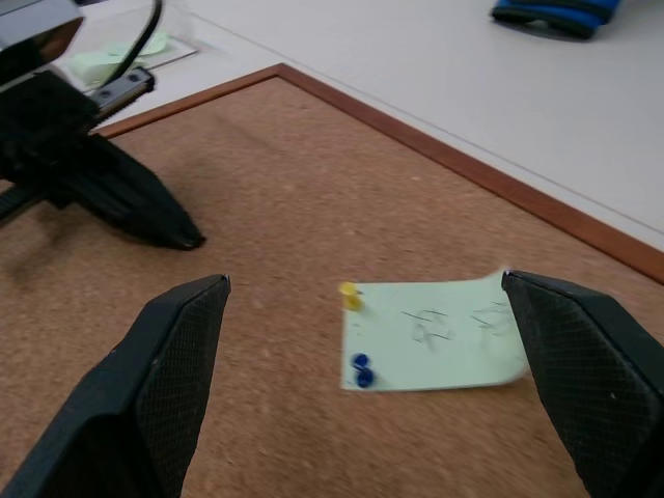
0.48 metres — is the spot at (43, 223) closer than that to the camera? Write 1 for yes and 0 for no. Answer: 1
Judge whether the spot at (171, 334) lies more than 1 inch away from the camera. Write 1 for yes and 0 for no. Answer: 1
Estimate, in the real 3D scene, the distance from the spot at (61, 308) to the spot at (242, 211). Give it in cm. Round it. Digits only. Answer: 10
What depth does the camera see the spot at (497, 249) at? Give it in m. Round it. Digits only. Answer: 0.19
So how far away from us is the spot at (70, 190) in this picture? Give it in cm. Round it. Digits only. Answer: 20
